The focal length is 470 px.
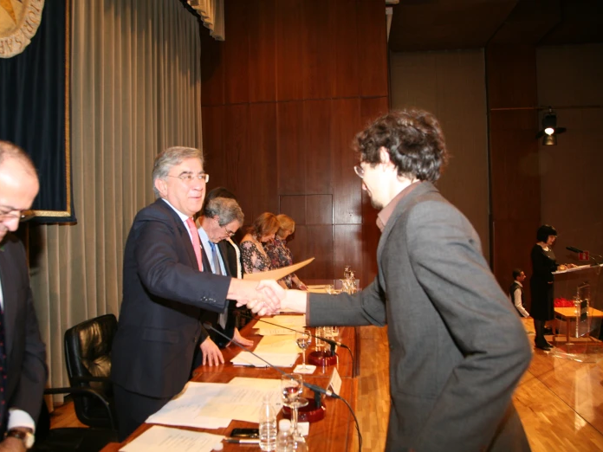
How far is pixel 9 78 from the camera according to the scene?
3466 millimetres

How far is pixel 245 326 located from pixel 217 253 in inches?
25.2

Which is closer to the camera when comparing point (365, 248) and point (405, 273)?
point (405, 273)

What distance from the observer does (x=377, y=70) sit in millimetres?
7026

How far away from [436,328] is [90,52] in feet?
14.8

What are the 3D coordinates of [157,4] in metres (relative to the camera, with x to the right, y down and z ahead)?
(-1.85, -2.84, 6.03)

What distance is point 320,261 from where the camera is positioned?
23.4ft

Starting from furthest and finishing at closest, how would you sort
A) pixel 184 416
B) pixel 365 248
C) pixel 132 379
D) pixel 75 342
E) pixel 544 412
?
1. pixel 365 248
2. pixel 544 412
3. pixel 75 342
4. pixel 132 379
5. pixel 184 416

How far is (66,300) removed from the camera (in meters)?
4.19

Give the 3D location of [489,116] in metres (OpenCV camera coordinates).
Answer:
(3.65, -2.12, 9.23)

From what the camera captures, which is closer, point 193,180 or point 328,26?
point 193,180

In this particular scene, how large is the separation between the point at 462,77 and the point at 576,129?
2.53m

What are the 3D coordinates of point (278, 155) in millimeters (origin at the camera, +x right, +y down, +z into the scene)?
(-355, -1088, 7279)

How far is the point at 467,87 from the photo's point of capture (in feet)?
31.2

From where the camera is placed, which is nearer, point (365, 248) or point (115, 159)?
point (115, 159)

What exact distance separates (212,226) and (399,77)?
7289 millimetres

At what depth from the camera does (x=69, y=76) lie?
409 centimetres

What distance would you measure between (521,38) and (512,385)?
9487 mm

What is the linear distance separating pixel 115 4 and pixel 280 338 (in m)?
4.22

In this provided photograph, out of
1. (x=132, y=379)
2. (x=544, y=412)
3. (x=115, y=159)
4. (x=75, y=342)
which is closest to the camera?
(x=132, y=379)

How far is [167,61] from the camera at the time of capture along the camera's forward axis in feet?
20.7

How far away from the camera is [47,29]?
12.6 feet

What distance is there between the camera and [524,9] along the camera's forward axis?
7.81 meters
